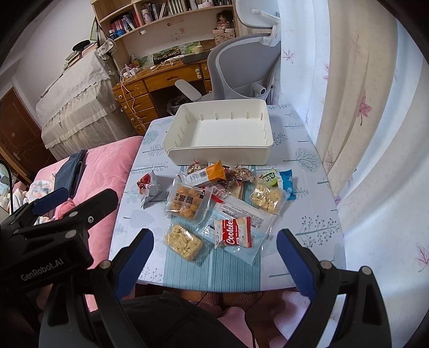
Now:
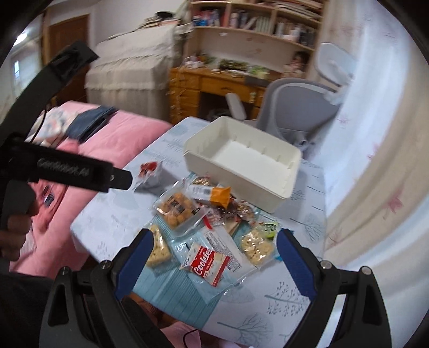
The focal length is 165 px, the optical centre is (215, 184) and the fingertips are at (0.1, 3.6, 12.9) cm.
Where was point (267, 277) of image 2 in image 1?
[289, 218]
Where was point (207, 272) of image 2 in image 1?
[238, 238]
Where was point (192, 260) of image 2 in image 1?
[221, 235]
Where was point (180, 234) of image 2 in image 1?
[200, 220]
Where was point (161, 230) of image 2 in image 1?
[183, 226]
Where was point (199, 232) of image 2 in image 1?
[214, 210]
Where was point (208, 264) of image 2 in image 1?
[235, 232]
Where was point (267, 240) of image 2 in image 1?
[273, 188]
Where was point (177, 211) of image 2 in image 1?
[188, 202]
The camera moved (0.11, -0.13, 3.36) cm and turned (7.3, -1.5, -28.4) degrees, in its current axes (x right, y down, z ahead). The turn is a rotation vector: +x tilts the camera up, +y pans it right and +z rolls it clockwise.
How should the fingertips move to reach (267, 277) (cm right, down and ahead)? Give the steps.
Match in image 1: (289, 218)
Lens distortion: too large to triangulate
Depth by eye ≈ 30.5 cm
Right of the camera ≈ 11.5 cm
Down from the camera ≈ 20.5 cm
From the fingertips = (right, down, depth) - fingertips = (11.5, 20.5, 30.5) - (0.1, 3.6, 12.9) = (11.4, 16.9, 17.6) cm
Between the fingers? no
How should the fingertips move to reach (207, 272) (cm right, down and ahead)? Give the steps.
Match in image 1: (238, 238)
Lens distortion: too large to triangulate
Depth by eye ≈ 28.2 cm
Right of the camera ≈ -1.5 cm
Down from the camera ≈ 17.0 cm
From the fingertips = (right, down, depth) - fingertips = (-1.5, 17.0, 28.2) - (0.1, 3.6, 12.9) = (-1.6, 13.4, 15.3) cm
Between the fingers? no
